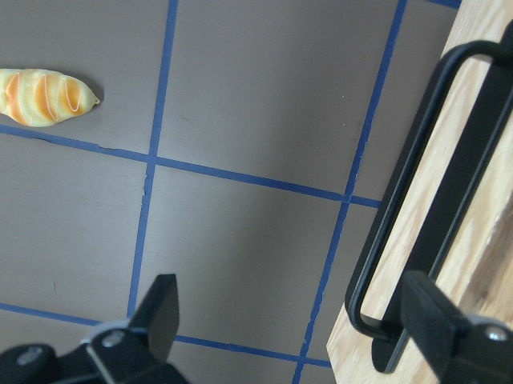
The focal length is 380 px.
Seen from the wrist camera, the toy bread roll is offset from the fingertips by 255 mm left.
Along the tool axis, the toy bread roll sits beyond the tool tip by 252 mm.
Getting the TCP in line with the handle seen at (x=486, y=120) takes 108 mm right and 66 mm up.
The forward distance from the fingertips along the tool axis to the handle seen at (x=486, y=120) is 60 mm.
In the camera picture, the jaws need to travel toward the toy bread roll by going up.
